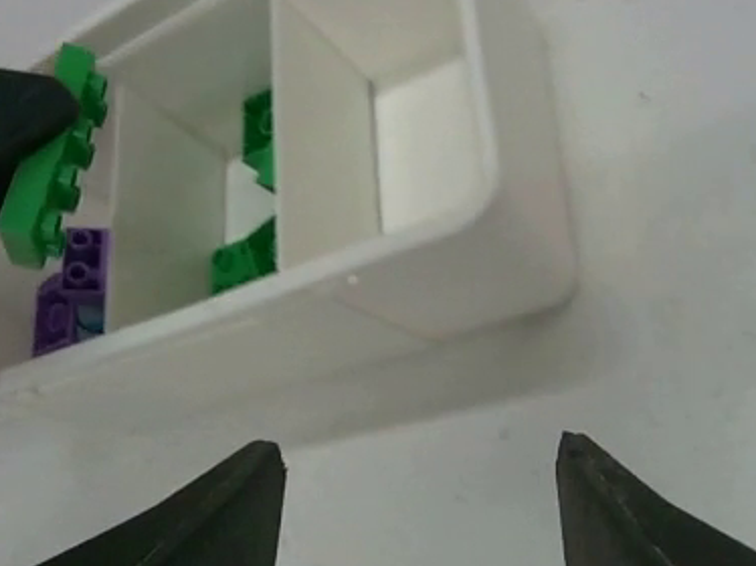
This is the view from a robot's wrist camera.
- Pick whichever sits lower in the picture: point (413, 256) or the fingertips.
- In the picture, the fingertips appear lower than point (413, 256).
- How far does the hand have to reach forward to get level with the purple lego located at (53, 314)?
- It's 6.5 inches.
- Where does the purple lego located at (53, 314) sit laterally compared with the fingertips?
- That's 6.8 inches left.
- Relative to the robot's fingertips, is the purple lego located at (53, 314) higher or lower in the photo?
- In the photo, the purple lego located at (53, 314) appears higher than the robot's fingertips.
